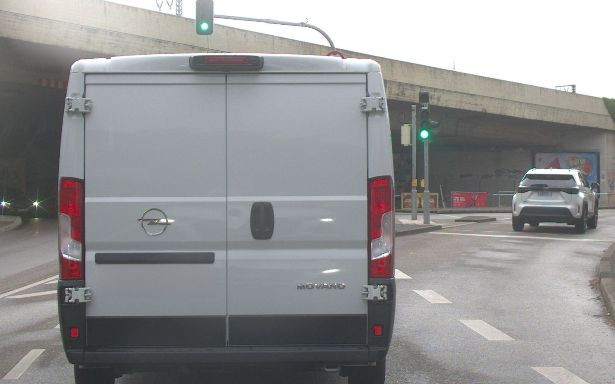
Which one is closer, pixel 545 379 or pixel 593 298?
pixel 545 379

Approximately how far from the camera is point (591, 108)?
225 ft

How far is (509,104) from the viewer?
61.5 metres

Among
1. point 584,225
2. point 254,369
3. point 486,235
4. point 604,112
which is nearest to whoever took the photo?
point 254,369

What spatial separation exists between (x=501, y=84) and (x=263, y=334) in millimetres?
54596

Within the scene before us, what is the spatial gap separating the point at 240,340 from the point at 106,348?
30.4 inches

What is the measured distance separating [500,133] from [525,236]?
38536mm

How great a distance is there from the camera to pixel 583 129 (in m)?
72.0

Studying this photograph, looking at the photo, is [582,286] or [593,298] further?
[582,286]

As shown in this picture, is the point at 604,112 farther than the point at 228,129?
Yes

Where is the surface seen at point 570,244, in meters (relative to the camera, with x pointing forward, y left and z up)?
(25.46, -5.36, -1.06)

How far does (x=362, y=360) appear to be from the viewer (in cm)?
722

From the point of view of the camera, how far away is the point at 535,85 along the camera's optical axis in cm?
6359

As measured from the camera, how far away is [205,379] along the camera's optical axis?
7266 millimetres

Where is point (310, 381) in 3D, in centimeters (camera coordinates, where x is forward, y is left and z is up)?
(725, -2, -110)

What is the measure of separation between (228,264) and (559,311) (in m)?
7.18

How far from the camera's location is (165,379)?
757 cm

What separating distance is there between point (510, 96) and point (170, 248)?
55394 millimetres

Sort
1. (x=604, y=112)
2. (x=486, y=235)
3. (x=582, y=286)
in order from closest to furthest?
(x=582, y=286), (x=486, y=235), (x=604, y=112)

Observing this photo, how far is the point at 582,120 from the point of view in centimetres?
6780

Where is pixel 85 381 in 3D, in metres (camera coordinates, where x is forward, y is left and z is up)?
(7.45, 1.33, -1.13)

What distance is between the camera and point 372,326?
7.28 meters

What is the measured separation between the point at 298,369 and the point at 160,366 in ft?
2.65
